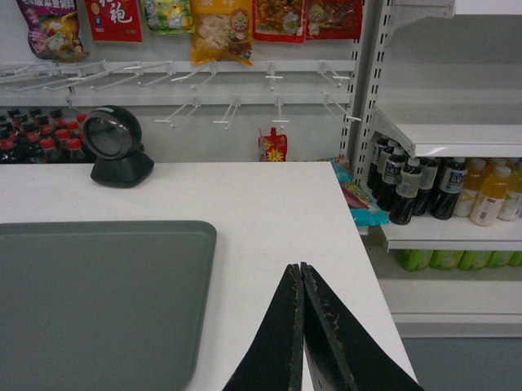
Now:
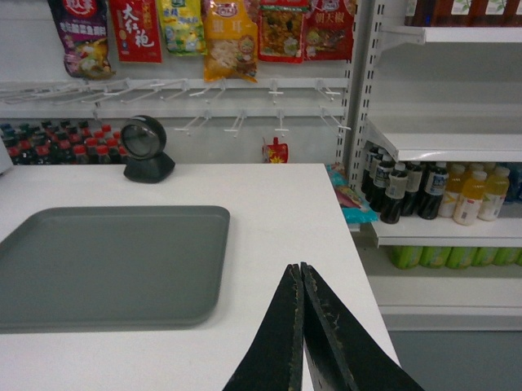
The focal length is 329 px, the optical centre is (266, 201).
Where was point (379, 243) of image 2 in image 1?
[389, 247]
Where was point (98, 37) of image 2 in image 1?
[65, 11]
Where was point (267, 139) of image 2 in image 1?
[263, 130]
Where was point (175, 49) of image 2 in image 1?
[157, 26]
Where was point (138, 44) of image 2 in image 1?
[113, 20]
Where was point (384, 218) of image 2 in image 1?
[394, 219]
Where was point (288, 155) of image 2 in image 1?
[287, 148]
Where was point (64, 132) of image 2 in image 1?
[31, 122]
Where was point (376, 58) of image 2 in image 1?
[387, 37]
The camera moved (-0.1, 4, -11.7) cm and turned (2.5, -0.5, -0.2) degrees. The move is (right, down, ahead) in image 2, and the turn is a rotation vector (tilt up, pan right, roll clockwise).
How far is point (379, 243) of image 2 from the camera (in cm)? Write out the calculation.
Same point in image 1: (389, 247)
Lens distortion: small
With the camera's turn undone = (389, 247) rotated by (-2.5, 0.5, 0.2) degrees = (393, 262)
Parallax in y = 262 − 243 = 19 px
Pixels from centre = 262 − 201 = 61 px
Depth = (focal length × move down − pixels from centre × move ahead) ÷ parallax = (329 × 4 − 61 × (-11.7)) ÷ 19 = (1316 − (-713.7)) ÷ 19 = 2029.7 ÷ 19 = 106.8 cm
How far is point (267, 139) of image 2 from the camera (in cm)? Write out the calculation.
Same point in image 1: (263, 130)
Lens distortion: small
With the camera's turn undone = (263, 130) rotated by (-2.5, 0.5, 0.2) degrees = (266, 145)
Parallax in y = 145 − 139 = 6 px, too small to triangulate
Depth by eye ≈ 123.1 cm
